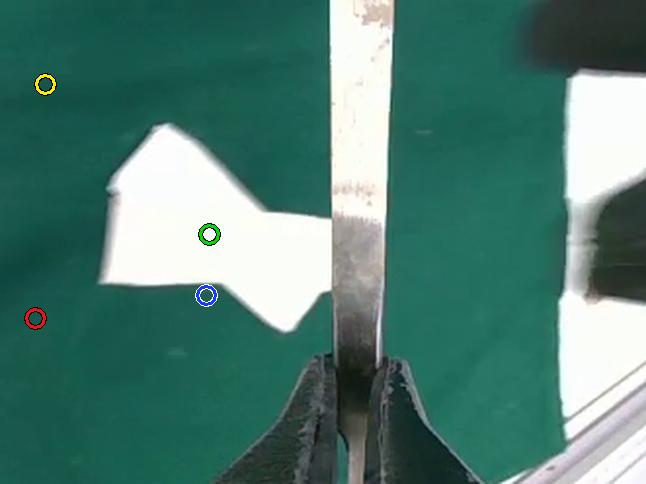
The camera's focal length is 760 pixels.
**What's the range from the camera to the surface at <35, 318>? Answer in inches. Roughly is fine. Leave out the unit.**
8

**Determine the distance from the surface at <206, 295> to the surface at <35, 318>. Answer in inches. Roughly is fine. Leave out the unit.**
2

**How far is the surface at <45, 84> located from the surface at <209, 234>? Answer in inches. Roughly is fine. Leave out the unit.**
2

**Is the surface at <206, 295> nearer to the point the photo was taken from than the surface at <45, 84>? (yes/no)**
no

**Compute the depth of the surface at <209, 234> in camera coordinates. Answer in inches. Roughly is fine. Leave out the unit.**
9

